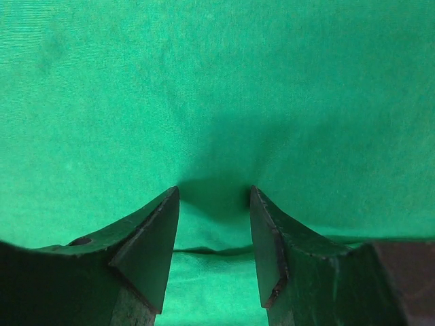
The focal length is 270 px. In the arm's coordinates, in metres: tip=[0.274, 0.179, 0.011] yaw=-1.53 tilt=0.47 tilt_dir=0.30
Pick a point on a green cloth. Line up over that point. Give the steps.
Green cloth: pixel (204, 81)
Going straight down, the gripper lands at: (213, 193)
Offset right in the picture ≈ -0.004 m
Offset up in the picture ≈ 0.060 m
Picture right, in the arm's axes = (cos(yaw), sin(yaw)) = (cos(-1.53), sin(-1.53)) = (0.041, -0.999)
Picture up, in the arm's axes = (-sin(yaw), cos(yaw)) = (0.999, 0.041)
Move = offset right × picture right + offset up × picture up = -0.004 × (0.041, -0.999) + 0.060 × (0.999, 0.041) = (0.060, 0.006) m
Goal = tip + move = (0.274, 0.179) + (0.060, 0.006) = (0.334, 0.185) m
Distance to move = √(0.060² + 0.006²) = 0.060 m
Lined up already (within 0.02 m)? 0.060 ≥ 0.02, so no
